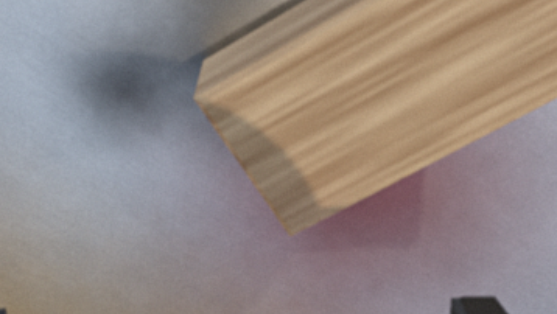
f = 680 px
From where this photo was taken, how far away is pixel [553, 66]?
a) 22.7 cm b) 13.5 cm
b

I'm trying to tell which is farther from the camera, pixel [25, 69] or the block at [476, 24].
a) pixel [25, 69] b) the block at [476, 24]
a

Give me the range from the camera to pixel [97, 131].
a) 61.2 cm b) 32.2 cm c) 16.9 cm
c

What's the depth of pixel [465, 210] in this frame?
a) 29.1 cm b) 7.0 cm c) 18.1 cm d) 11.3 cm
c

